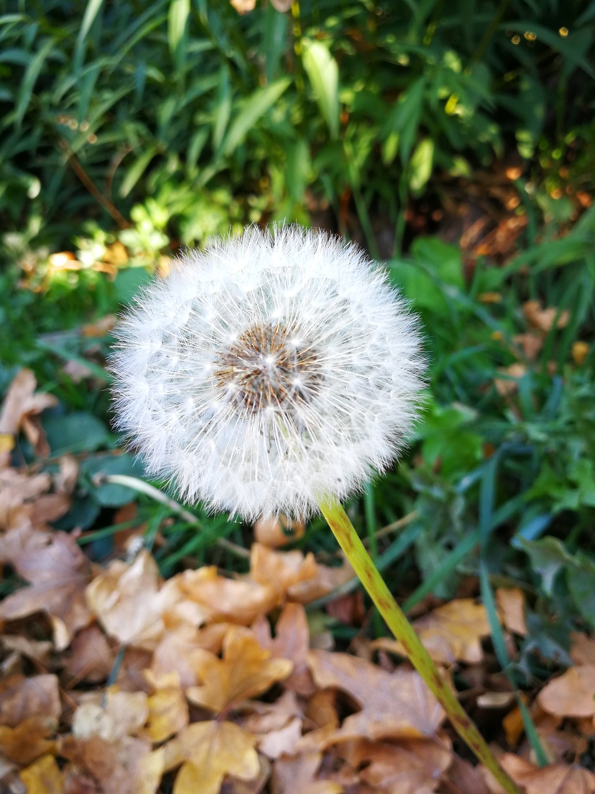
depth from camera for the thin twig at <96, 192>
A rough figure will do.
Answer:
23 in
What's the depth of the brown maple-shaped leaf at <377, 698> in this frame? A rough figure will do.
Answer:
11 in
